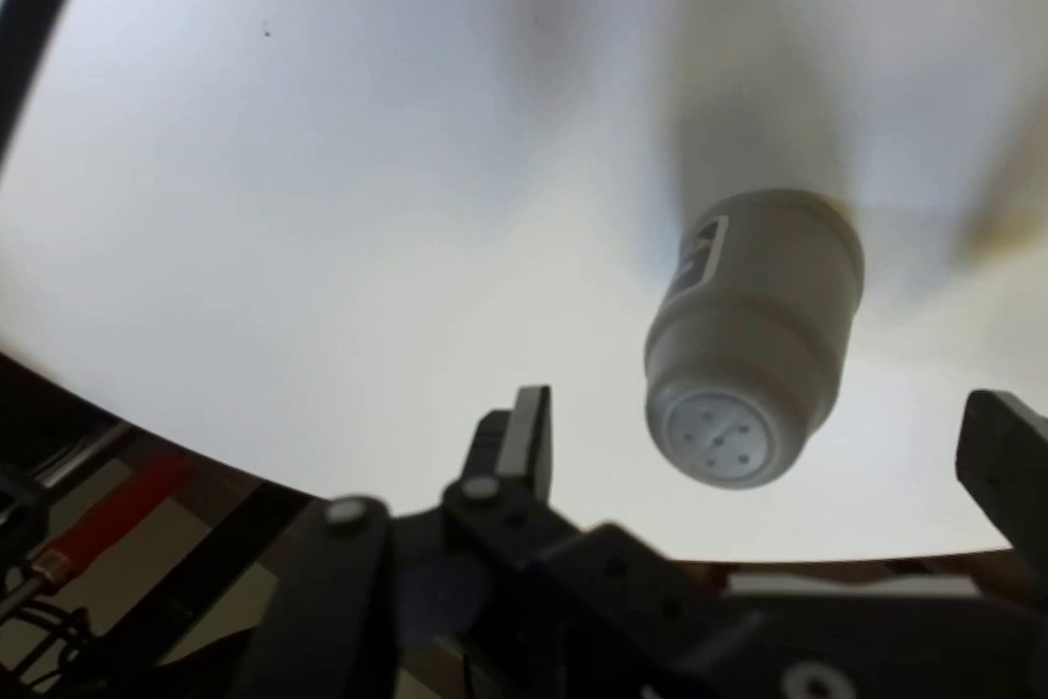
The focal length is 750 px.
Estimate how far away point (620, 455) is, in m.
0.257
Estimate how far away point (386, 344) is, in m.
0.259
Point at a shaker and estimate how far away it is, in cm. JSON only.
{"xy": [764, 291], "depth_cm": 14.7}
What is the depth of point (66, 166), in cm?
25.7
